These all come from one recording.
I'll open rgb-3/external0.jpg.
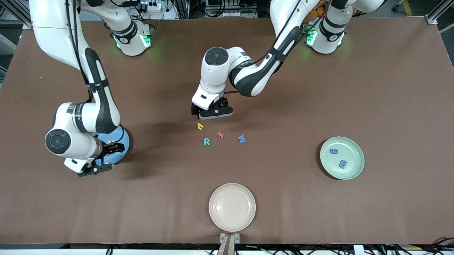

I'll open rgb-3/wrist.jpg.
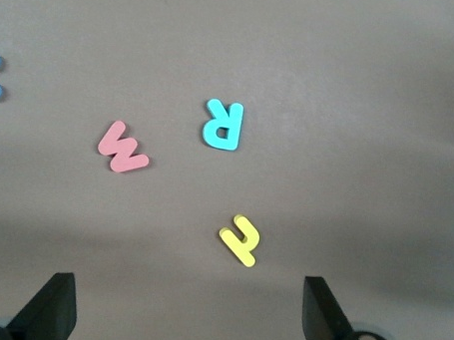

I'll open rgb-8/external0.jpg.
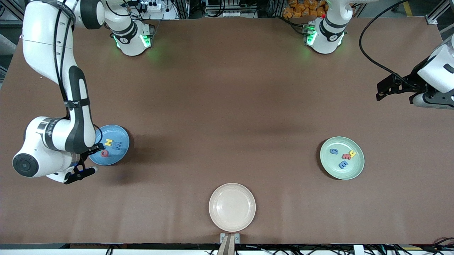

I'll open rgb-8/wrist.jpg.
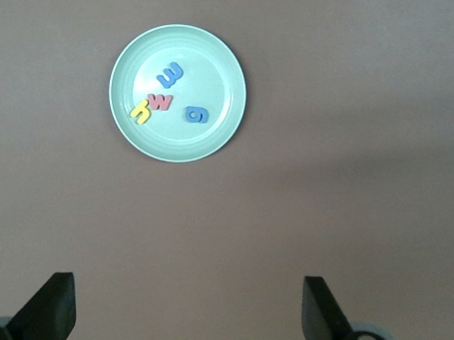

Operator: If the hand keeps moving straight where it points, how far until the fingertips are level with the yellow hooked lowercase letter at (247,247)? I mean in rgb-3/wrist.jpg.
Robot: For the fingertips to be even with the yellow hooked lowercase letter at (247,247), the arm must advance 0.115 m.
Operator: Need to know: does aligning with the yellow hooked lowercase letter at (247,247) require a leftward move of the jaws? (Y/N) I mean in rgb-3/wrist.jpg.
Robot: N
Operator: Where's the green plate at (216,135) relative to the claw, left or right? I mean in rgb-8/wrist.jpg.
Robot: Compared with the jaws, the green plate at (216,135) is off to the right.
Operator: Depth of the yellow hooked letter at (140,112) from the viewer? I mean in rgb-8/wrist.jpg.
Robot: The depth of the yellow hooked letter at (140,112) is 0.581 m.
